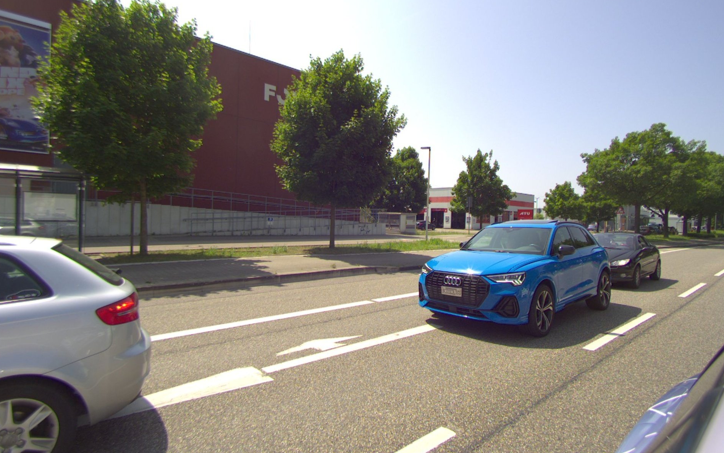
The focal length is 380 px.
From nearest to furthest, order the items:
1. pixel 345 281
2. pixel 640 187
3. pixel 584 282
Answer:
pixel 584 282, pixel 345 281, pixel 640 187

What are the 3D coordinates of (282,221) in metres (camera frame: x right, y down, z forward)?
(-5.54, -0.30, 26.28)

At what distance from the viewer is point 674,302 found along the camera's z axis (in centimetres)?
770

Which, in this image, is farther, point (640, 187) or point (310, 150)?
point (640, 187)

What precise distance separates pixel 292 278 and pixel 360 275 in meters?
2.16

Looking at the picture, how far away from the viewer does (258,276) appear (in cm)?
948

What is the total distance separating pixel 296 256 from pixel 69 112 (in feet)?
24.8

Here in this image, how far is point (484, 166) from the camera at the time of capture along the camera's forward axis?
38354 mm

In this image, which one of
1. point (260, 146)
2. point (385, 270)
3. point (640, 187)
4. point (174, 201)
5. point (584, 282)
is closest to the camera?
point (584, 282)

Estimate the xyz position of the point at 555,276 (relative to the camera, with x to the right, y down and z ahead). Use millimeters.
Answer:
(2778, 686, 5494)

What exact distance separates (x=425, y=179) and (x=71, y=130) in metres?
35.3

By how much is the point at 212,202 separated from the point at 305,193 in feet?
38.7

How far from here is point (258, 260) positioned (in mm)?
11979

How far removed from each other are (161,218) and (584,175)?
119 feet

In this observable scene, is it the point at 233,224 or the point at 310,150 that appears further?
the point at 233,224

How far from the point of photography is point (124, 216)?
20.0 meters

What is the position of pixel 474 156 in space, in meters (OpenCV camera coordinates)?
(11.66, -6.94, 39.38)

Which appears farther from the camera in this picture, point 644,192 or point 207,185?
point 644,192

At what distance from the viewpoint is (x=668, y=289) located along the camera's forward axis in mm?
9287

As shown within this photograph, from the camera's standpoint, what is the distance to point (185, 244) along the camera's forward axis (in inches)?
672

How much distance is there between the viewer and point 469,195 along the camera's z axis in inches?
1562

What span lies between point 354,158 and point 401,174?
1169 inches

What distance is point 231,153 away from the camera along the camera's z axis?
25.4 m
